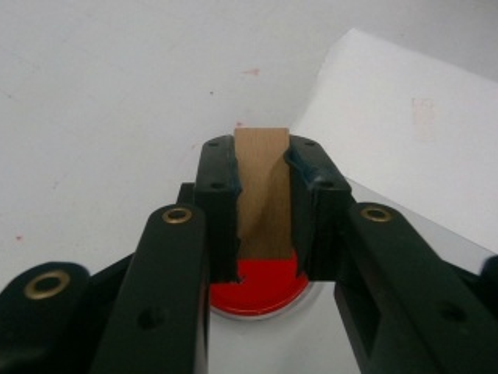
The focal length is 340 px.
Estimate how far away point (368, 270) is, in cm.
6.7
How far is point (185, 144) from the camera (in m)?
0.222
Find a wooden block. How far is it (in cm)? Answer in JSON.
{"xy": [260, 144], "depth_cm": 10.0}
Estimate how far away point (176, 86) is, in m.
0.239
